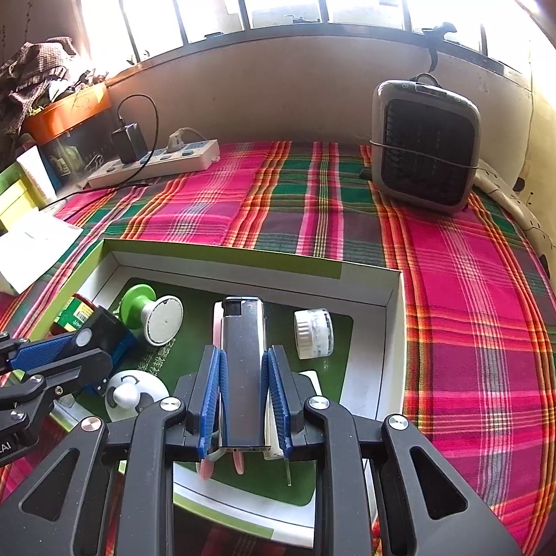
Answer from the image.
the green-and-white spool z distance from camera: 15.0 cm
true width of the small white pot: 2.1 cm
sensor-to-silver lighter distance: 11.6 cm
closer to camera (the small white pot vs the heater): The small white pot
